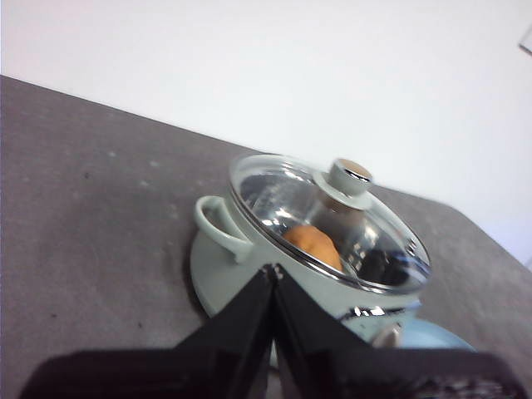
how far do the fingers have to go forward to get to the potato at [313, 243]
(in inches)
10.3

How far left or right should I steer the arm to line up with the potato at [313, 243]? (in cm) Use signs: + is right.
+4.6

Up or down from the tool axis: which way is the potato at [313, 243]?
down

